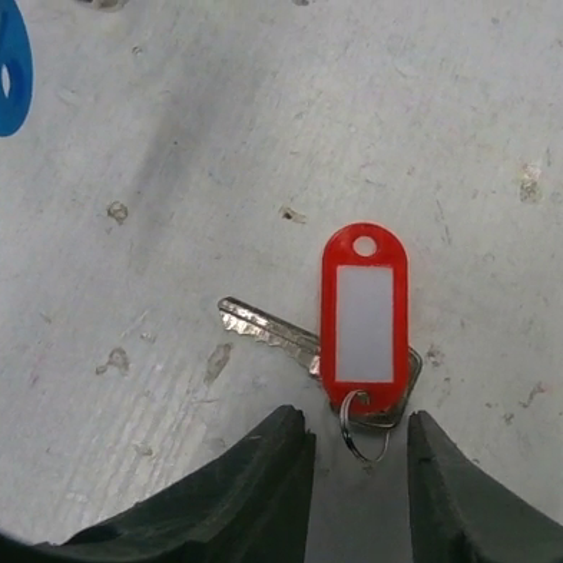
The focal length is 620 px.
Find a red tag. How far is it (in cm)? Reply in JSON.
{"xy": [364, 264], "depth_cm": 15.8}
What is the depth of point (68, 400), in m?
0.145
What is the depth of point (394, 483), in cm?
15.5
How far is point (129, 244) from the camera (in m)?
0.152
